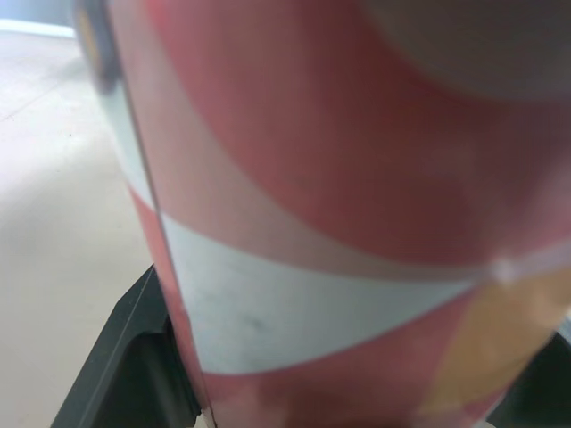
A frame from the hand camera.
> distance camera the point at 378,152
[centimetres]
4.7 cm
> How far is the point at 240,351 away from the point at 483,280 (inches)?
1.7 in
